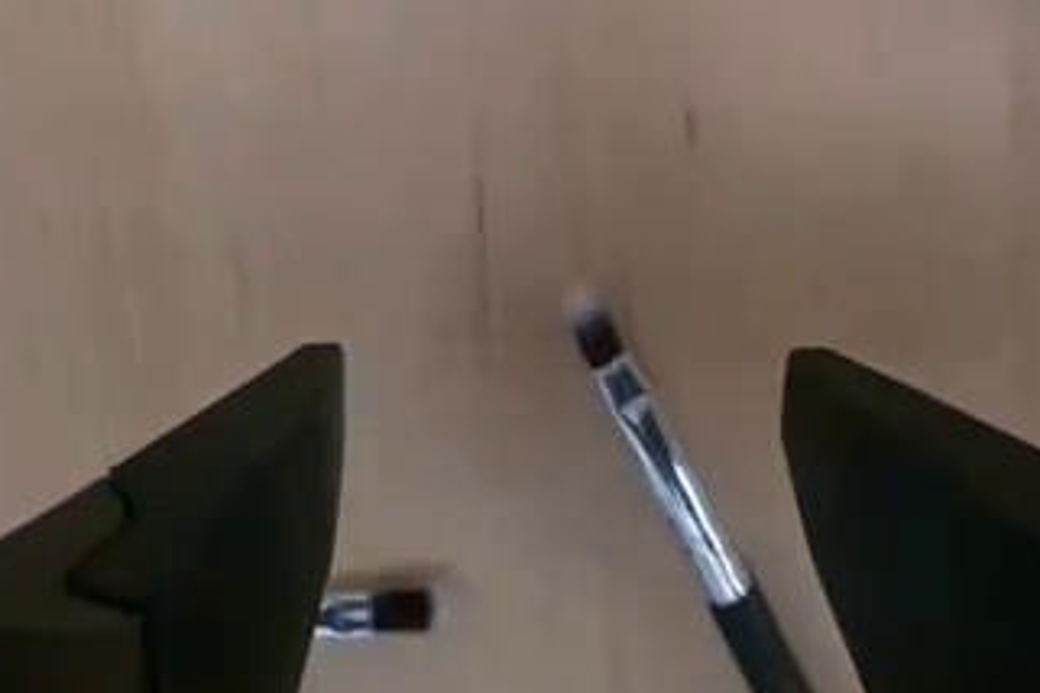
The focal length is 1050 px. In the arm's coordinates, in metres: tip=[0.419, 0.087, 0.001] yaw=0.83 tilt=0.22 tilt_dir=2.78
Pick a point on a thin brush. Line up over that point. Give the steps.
Thin brush: at (737, 603)
Spot straight below the gripper: (578, 359)
Gap right in the image ≈ 0.019 m
Gap up in the image ≈ -0.030 m
Image right, in the arm's axes = (cos(yaw), sin(yaw)) = (cos(0.83), sin(0.83)) = (0.675, 0.738)
Image up, in the arm's axes = (-sin(yaw), cos(yaw)) = (-0.738, 0.675)
Move = gap right × image right + gap up × image up = 0.019 × (0.675, 0.738) + (-0.030) × (-0.738, 0.675) = (0.035, -0.006) m
Target = tip + move = (0.419, 0.087) + (0.035, -0.006) = (0.454, 0.081) m
Distance to move = √(0.035² + (-0.006)²) = 0.036 m
Lined up already (within 0.02 m)? 0.036 ≥ 0.02, so no
